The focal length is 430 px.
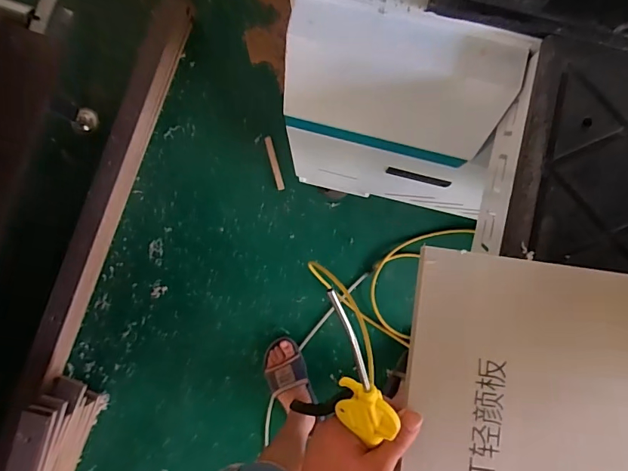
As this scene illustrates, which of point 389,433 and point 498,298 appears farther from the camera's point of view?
point 498,298

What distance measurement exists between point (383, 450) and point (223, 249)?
3.306 ft

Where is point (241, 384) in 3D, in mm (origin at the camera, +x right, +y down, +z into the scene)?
(-213, 436, 1257)

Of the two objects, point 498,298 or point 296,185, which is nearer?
point 498,298

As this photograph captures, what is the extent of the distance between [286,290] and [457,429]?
923 mm

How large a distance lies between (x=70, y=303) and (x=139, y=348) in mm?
233

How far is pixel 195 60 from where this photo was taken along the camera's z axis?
1.339 metres

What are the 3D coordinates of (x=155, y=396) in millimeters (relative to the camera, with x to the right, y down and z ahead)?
(-464, 473, 1261)

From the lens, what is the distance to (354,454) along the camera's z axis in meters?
0.367

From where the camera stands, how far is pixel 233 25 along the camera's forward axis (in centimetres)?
132.4

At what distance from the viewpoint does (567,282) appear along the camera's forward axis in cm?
40.7

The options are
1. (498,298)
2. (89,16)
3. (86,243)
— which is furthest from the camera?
(89,16)

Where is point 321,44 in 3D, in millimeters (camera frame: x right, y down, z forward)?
(8, -224, 503)

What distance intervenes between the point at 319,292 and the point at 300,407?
0.851 metres

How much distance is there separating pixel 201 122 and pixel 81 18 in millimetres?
478

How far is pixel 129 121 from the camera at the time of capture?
48.35 inches

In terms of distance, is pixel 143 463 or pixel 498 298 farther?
pixel 143 463

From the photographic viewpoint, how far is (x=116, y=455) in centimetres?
126.9

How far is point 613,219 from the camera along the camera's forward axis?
42.8cm

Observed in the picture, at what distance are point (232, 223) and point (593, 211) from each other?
1026 mm

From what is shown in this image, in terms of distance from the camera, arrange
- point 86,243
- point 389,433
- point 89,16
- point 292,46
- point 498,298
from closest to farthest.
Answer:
point 389,433 < point 498,298 < point 292,46 < point 86,243 < point 89,16

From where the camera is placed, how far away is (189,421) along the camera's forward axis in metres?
1.263

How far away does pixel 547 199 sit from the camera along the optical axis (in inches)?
16.99
